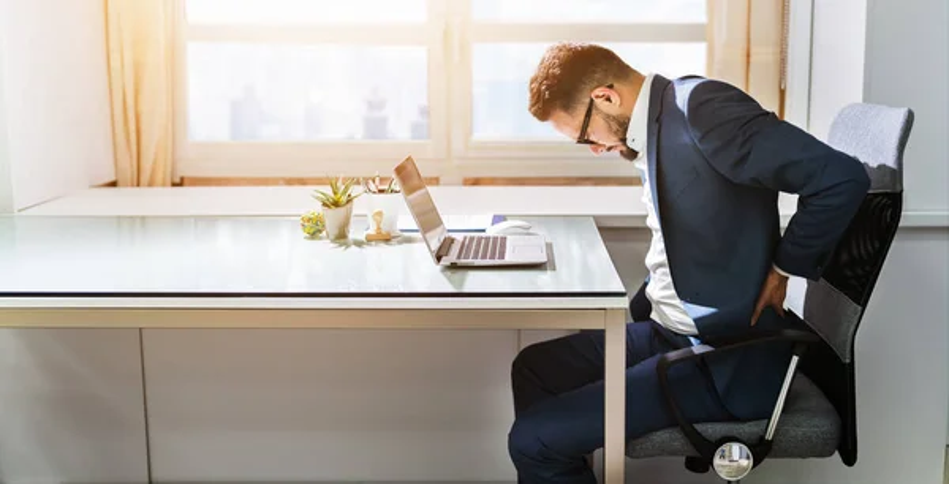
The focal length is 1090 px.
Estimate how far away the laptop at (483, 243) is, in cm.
216.8
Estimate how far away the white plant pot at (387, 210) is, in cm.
235.5
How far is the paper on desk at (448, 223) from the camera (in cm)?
253.0
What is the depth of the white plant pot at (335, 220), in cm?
234.6
